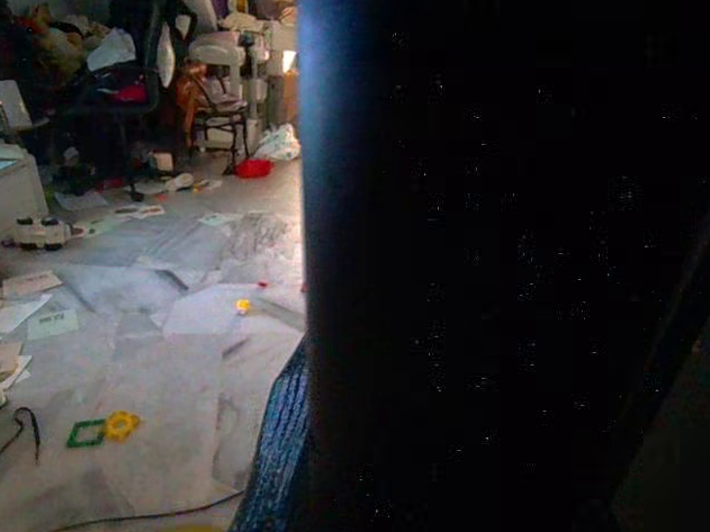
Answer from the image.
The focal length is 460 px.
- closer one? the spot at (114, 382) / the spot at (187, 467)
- That's the spot at (187, 467).
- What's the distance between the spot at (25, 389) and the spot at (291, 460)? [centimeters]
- ~138.7 cm
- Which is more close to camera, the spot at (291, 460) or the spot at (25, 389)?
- Should be the spot at (291, 460).
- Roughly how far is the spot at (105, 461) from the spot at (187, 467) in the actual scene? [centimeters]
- It comes to 17.6 cm.
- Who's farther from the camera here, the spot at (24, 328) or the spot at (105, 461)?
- The spot at (24, 328) is more distant.
